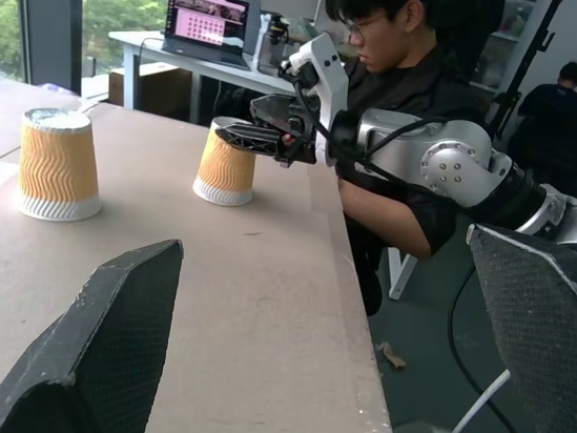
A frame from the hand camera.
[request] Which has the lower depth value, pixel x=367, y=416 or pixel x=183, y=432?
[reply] I'd say pixel x=183, y=432.
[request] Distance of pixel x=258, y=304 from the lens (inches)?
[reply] 13.4 in, roughly.
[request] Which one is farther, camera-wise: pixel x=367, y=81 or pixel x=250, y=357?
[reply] Pixel x=367, y=81, by depth.
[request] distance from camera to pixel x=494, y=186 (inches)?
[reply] 13.6 in.
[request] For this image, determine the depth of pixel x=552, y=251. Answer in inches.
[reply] It's 3.0 in away.
